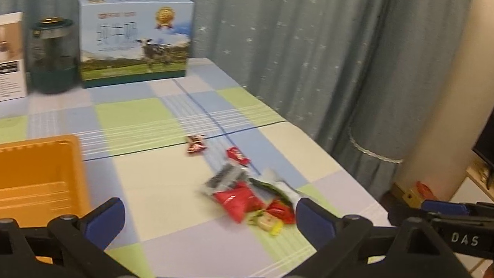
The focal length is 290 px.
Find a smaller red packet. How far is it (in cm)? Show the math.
Location: (234, 153)
Edge pixels: (228, 148), (246, 165)
Apparent size = √((246 − 228)² + (165 − 148)²) = 25 px
Physical size ≈ 4.2 cm
Depth = focal length × physical size ÷ apparent size = 290 × 4.2 ÷ 25 = 48.7 cm
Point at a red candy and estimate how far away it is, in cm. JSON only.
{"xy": [238, 201], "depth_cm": 37.4}
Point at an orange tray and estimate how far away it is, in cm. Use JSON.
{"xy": [32, 182], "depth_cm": 36.3}
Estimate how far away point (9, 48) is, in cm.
49.1
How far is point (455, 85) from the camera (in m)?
1.075
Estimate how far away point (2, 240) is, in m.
0.072
